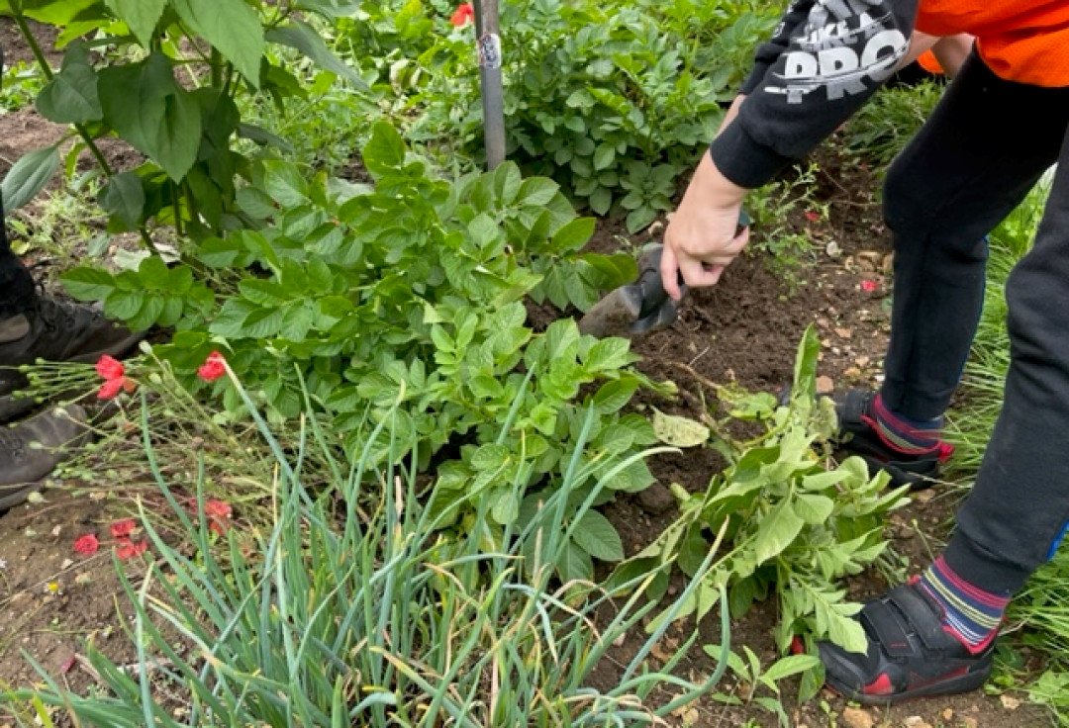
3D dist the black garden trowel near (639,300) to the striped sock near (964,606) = 0.54 m
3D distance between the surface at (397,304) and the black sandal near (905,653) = 0.76 m
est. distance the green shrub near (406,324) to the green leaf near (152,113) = 0.40 m
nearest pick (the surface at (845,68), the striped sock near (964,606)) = the surface at (845,68)
